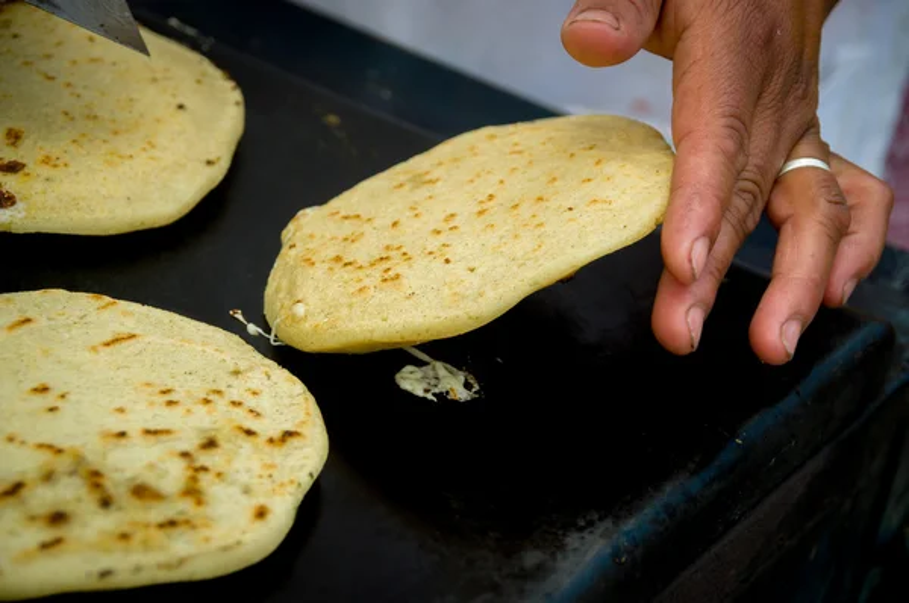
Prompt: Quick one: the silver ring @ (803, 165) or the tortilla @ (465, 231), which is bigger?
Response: The tortilla

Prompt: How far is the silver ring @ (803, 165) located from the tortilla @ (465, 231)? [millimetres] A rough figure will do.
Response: 146 millimetres

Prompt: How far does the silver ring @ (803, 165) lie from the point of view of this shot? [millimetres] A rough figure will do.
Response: 563 millimetres

